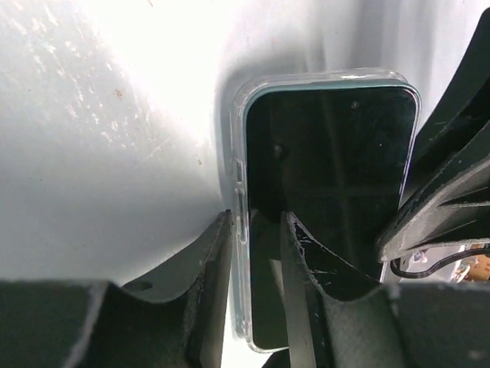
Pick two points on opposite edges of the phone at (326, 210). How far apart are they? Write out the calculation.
Physical size ≈ 7.5 cm
Edges: (235, 209), (394, 212)
Size in the image = √((394 − 235)² + (212 − 209)²) = 159 px
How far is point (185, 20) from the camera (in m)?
0.109
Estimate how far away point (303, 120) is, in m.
0.132
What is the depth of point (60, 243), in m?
0.102
